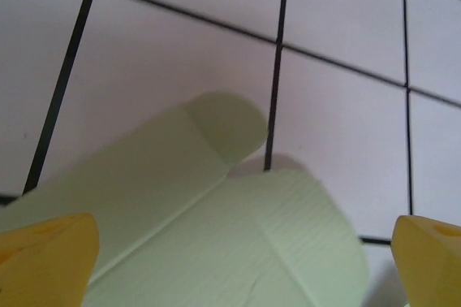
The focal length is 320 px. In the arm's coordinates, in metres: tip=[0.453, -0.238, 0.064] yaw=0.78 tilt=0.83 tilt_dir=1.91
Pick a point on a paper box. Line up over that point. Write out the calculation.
Paper box: at (226, 242)
Going straight down, the gripper lands at: (191, 220)
Gap right in the image ≈ 0.017 m
Gap up in the image ≈ -0.010 m
Image right, in the arm's axes = (cos(yaw), sin(yaw)) = (cos(0.78), sin(0.78)) = (0.711, 0.703)
Image up, in the arm's axes = (-sin(yaw), cos(yaw)) = (-0.703, 0.711)
Move = gap right * image right + gap up * image up = 0.017 * (0.711, 0.703) + (-0.010) * (-0.703, 0.711) = (0.019, 0.005) m
New position = tip + move = (0.453, -0.238) + (0.019, 0.005) = (0.472, -0.233) m
Distance to move = sqrt(0.019^2 + 0.005^2) = 0.01965 m
Lined up before moving (within 0.02 m)? 0.01965 < 0.02, so yes
